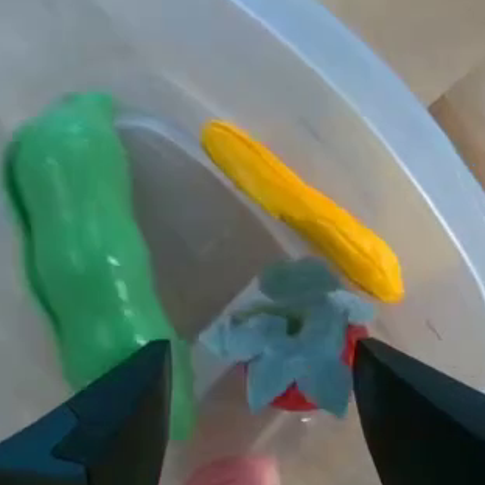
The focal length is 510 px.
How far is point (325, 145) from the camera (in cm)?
14.5
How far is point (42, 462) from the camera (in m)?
0.058
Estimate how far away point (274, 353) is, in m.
0.121
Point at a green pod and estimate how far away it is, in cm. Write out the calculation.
Location: (67, 181)
Edge pixels: (35, 295), (150, 260)
Span in pixels = sqrt((150 - 35)**2 + (295 - 260)**2) = 120 px
Real span ~ 2.8 cm
Depth = focal length * real span / span in pixels = 510 * 2.8 / 120 = 11.9 cm
